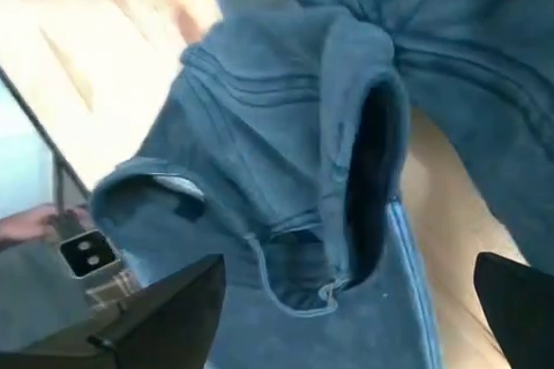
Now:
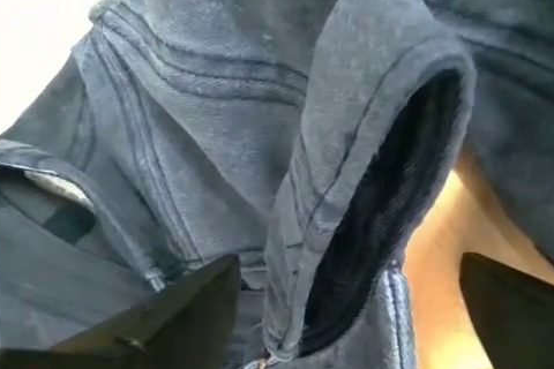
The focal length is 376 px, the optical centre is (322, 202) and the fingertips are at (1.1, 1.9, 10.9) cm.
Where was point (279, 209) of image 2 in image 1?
[320, 175]
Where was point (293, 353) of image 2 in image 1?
[348, 273]
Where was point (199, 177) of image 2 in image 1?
[270, 162]
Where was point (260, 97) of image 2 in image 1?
[300, 100]
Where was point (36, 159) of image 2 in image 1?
[163, 167]
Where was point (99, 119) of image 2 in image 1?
[197, 132]
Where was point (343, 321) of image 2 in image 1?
[375, 246]
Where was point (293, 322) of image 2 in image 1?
[341, 248]
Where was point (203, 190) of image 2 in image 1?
[275, 172]
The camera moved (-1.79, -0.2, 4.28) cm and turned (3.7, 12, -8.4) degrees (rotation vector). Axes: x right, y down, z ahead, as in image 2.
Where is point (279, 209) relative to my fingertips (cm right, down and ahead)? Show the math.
In image 1: (320, 175)
Lens distortion: small
With the camera's turn undone = (320, 175) rotated by (-3.7, -12, 8.4) degrees = (243, 193)
Disparity in x = 243 - 279 = -36 px
Pixels from centre = 243 - 322 = -79 px
Depth = (focal length * move right - pixels from centre * move ahead) / disparity = (376 * (-1.79) - (-79) * 4.28) / (-36) = (-673.04 - (-338.12)) / (-36) = -334.92 / (-36) = 9.3 cm
Right of the camera = (x - centre x) * depth / focal length = (279 - 322) * 9.3 / 376 = -1.1 cm
Down from the camera = (y - centre y) * depth / focal length = (209 - 202) * 9.3 / 376 = 0.2 cm
Offset = (right, down, depth) - fingertips = (-1.1, 0.2, 9.3) - (1.1, 1.9, 10.9) = (-2.2, -1.7, -1.6) cm
Would the fingertips close on that exact spot? no
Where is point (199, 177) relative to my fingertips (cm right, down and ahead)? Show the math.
In image 1: (270, 162)
Lens distortion: small
With the camera's turn undone = (270, 162) rotated by (-3.7, -12, 8.4) degrees = (192, 172)
Disparity in x = 192 - 199 = -7 px, too small to triangulate
Depth by eye ~ 13.7 cm
Right of the camera = (x - centre x) * depth / focal length = (199 - 322) * 13.7 / 376 = -4.5 cm
Down from the camera = (y - centre y) * depth / focal length = (177 - 202) * 13.7 / 376 = -0.9 cm
Offset = (right, down, depth) - fingertips = (-4.5, -0.9, 13.7) - (1.1, 1.9, 10.9) = (-5.6, -2.8, 2.8) cm
Would the fingertips close on that exact spot? no
